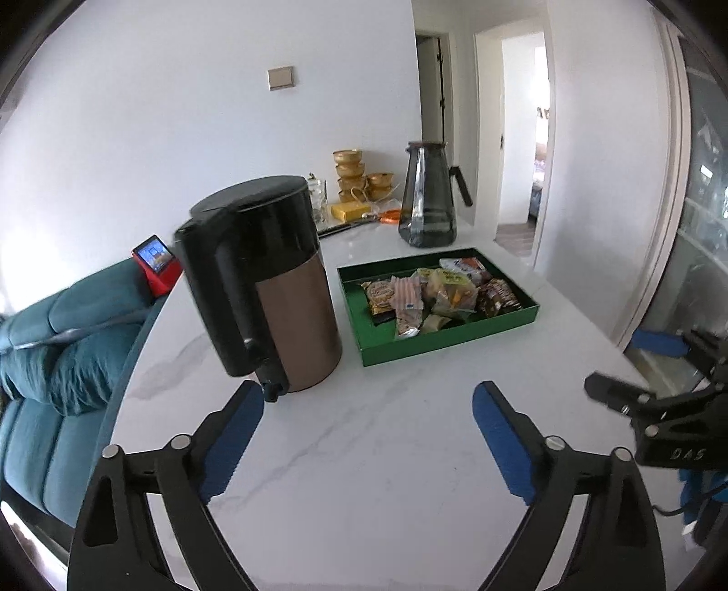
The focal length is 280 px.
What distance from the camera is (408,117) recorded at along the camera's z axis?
80.4 centimetres

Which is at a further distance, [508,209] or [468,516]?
[508,209]

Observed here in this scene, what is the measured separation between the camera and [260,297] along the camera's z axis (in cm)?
25.1

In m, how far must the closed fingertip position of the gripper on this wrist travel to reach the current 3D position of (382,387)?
0.21

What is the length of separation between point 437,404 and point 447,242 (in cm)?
42.7

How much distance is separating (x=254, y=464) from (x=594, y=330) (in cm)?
55.3

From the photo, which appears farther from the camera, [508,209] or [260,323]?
[508,209]

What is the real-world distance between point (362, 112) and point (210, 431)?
3.224ft

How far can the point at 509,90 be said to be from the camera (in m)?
1.58

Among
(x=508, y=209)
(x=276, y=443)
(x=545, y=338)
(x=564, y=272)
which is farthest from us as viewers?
(x=508, y=209)

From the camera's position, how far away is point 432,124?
2.06 metres

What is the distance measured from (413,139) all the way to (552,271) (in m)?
1.18

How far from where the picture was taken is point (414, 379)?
0.34 meters

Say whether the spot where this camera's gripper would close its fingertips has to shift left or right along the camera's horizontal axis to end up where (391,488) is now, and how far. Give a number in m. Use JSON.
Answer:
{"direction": "right", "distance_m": 0.025}

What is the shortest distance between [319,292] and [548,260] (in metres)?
1.65

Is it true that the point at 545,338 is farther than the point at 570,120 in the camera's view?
No

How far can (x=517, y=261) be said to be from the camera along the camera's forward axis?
0.56 meters

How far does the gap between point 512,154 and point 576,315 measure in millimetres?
2304

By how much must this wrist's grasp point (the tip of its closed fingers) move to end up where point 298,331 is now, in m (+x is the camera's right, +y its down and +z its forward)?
(-0.071, -0.008, 0.163)

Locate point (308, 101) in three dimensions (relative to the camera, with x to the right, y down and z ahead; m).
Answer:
(-0.184, -0.665, 0.713)

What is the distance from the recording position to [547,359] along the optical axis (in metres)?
0.34

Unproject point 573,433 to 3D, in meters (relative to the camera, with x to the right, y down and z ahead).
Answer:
(0.251, 0.153, 0.243)

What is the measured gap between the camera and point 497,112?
165.3cm

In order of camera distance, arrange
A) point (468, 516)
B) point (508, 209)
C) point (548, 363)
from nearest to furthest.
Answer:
point (468, 516) → point (548, 363) → point (508, 209)

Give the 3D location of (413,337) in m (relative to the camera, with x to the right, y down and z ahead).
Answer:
(0.060, 0.038, 0.348)

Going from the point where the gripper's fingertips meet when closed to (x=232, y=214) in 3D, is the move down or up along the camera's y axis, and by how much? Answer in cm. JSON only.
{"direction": "up", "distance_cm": 10.8}

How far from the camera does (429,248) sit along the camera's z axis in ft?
2.03
